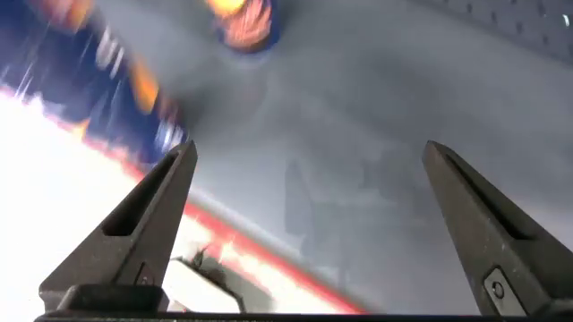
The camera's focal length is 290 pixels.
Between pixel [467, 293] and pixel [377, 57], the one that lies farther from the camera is pixel [377, 57].
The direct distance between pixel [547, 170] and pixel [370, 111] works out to 16.3 centimetres.
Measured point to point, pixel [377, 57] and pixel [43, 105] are 26.9 centimetres apart.
